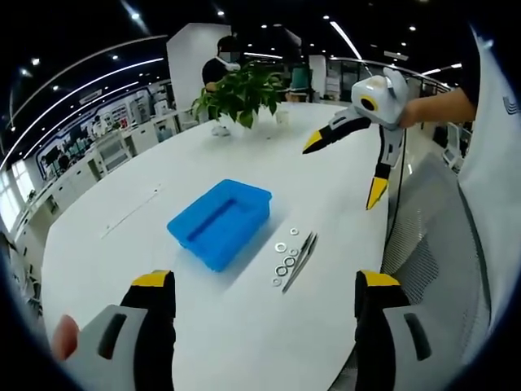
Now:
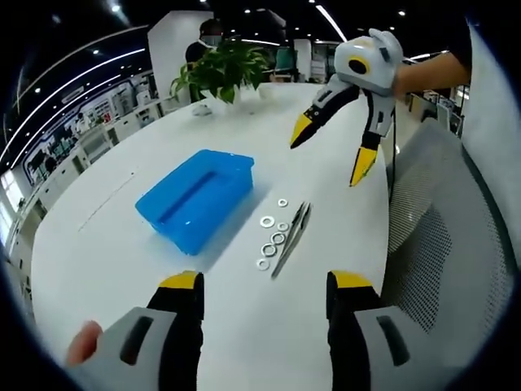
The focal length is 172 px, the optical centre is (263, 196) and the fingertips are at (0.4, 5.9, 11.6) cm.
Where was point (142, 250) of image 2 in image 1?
[171, 263]
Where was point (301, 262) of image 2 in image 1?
[308, 281]
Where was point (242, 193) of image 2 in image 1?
[260, 222]
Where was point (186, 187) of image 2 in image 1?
[211, 212]
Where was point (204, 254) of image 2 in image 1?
[228, 271]
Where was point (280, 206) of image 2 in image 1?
[292, 234]
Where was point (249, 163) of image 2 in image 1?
[267, 196]
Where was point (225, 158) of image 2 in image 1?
[245, 189]
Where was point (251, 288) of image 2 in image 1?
[266, 300]
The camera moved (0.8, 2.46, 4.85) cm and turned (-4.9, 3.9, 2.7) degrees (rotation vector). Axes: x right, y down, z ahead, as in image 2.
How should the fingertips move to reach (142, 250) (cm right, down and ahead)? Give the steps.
Same point in image 1: (171, 263)
Lens distortion: too large to triangulate
Depth ≈ 20.8 cm
Right of the camera ≈ -18.7 cm
Down from the camera ≈ 8.3 cm
Offset = (right, down, depth) - fingertips = (-18.7, 8.3, 20.8) - (0.4, 5.9, 11.6) = (-19.1, 2.4, 9.2) cm
Would the fingertips close on that exact spot? no
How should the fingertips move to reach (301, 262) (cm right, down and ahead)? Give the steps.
Same point in image 1: (308, 281)
Lens distortion: too large to triangulate
Depth ≈ 18.9 cm
Right of the camera ≈ 4.4 cm
Down from the camera ≈ 7.7 cm
Offset = (right, down, depth) - fingertips = (4.4, 7.7, 18.9) - (0.4, 5.9, 11.6) = (4.0, 1.8, 7.3) cm
Would the fingertips close on that exact spot? no
